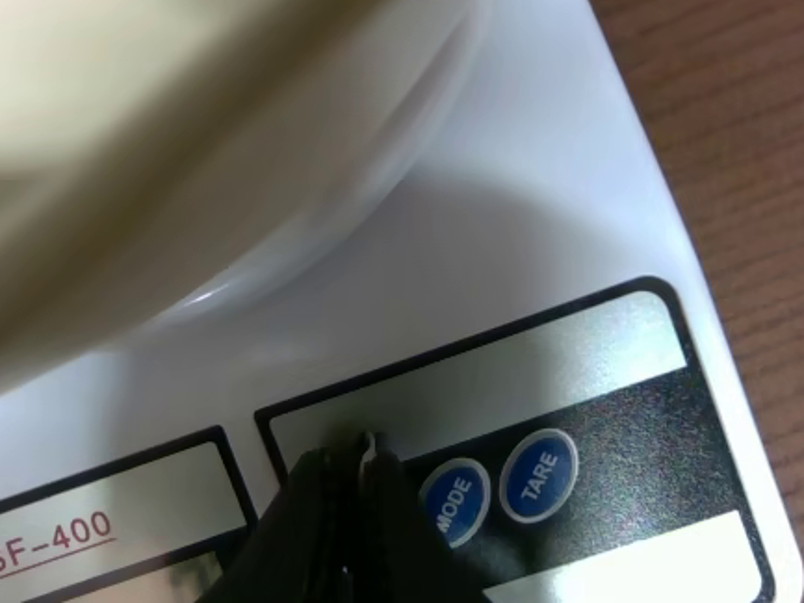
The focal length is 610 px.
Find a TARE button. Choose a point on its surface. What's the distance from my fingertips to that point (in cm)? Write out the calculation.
Where the fingertips would meet: at (345, 490), depth ≈ 9.5 cm
TARE button: at (539, 474), depth ≈ 9.3 cm
Forward = object depth - fingertip depth = 9.3 - 9.5 = -0.2 cm
Right of the fingertips ≈ 3.0 cm
Down from the fingertips ≈ -0.3 cm
Total distance = √(forward² + right² + down²) = √((-0.2)² + 3.0² + (-0.3)²) = 3.0 cm
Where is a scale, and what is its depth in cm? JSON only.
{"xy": [498, 333], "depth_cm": 9.4}
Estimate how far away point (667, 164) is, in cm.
11.3
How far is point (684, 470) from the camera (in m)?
0.092
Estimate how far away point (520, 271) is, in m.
0.094
